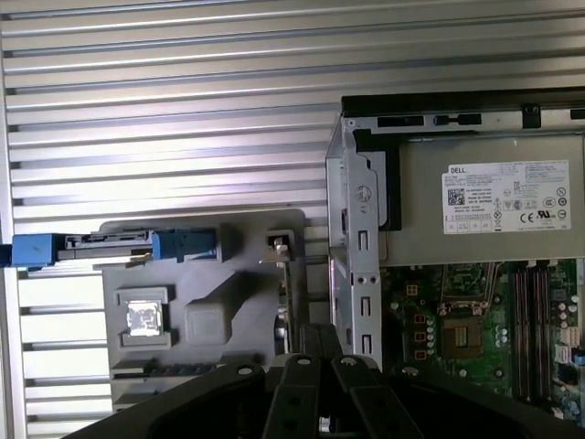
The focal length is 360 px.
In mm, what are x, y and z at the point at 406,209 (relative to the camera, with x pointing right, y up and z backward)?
(69, 8, -220)

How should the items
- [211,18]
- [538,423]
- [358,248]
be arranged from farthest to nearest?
[211,18] → [358,248] → [538,423]

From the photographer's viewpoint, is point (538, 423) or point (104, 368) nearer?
point (538, 423)

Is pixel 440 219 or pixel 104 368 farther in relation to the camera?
pixel 104 368

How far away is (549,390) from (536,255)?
0.748 ft

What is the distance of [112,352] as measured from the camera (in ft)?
1.25

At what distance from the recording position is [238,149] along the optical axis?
38.0cm

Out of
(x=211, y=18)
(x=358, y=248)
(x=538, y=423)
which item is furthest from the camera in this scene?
(x=211, y=18)

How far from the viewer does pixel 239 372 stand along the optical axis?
104 millimetres

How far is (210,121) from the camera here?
381 mm

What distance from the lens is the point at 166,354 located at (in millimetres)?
379

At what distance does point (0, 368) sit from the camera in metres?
0.39

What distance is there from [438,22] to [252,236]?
0.963ft

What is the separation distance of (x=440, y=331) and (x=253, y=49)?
348mm

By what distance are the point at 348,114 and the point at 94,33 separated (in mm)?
333

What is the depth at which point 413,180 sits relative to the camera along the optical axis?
220mm

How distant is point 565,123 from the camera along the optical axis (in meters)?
0.21

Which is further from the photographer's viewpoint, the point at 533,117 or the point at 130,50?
the point at 130,50

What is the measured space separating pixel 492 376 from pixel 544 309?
8.5 cm

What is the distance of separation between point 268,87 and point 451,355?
33.3 centimetres

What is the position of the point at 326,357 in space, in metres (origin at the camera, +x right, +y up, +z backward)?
(0.011, -0.044, -0.119)

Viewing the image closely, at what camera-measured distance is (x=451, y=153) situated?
21.9cm

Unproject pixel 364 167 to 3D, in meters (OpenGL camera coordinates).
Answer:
(0.041, 0.032, -0.207)
